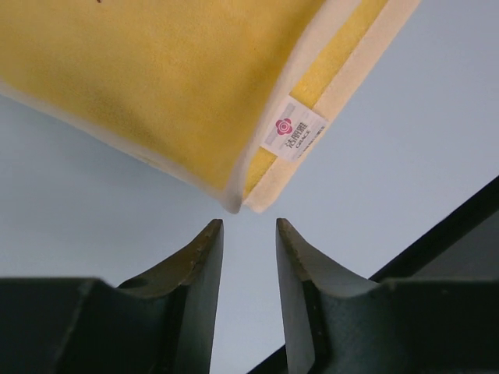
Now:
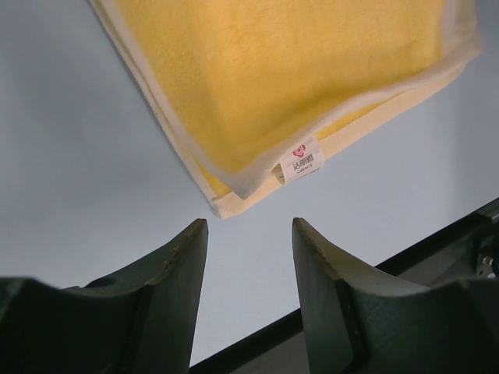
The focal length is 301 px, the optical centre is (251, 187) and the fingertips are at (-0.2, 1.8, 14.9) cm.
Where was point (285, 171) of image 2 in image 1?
[282, 154]
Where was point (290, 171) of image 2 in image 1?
[287, 151]
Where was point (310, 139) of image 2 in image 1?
[292, 108]
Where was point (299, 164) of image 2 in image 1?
[292, 140]
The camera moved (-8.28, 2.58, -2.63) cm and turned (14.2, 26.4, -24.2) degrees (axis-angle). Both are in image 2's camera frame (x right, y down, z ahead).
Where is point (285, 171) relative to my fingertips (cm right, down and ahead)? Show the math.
Same point in image 1: (282, 154)
Lens distortion: small
Corrected for the turn = (282, 154) rotated by (-14.2, -26.4, 24.2) degrees = (137, 214)
Parallax in x = 137 - 285 = -148 px
Pixels from centre = 137 - 251 = -114 px
Depth = (focal length × move right - pixels from centre × move ahead) / parallax = (301 × (-8.28) - (-114) × (-2.63)) / (-148) = (-2492.28 - 299.82) / (-148) = -2792.1 / (-148) = 18.9 cm
Right of the camera = (x - centre x) × depth / focal length = (285 - 251) × 18.9 / 301 = 2.1 cm
Down from the camera = (y - centre y) × depth / focal length = (171 - 187) × 18.9 / 301 = -1.0 cm
Offset = (right, down, depth) - fingertips = (2.1, -1.0, 18.9) - (-0.2, 1.8, 14.9) = (2.3, -2.8, 4.0) cm
Is that point where the fingertips would close? no
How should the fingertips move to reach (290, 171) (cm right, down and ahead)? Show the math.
Same point in image 1: (287, 151)
Lens distortion: small
Corrected for the turn = (287, 151) rotated by (-14.2, -26.4, 24.2) degrees = (144, 213)
Parallax in x = 144 - 290 = -146 px
Pixels from centre = 144 - 251 = -107 px
Depth = (focal length × move right - pixels from centre × move ahead) / parallax = (301 × (-8.28) - (-107) × (-2.63)) / (-146) = (-2492.28 - 281.41) / (-146) = -2773.69 / (-146) = 19.0 cm
Right of the camera = (x - centre x) × depth / focal length = (290 - 251) × 19.0 / 301 = 2.5 cm
Down from the camera = (y - centre y) × depth / focal length = (171 - 187) × 19.0 / 301 = -1.0 cm
Offset = (right, down, depth) - fingertips = (2.5, -1.0, 19.0) - (-0.2, 1.8, 14.9) = (2.7, -2.8, 4.1) cm
Is that point where the fingertips would close? no
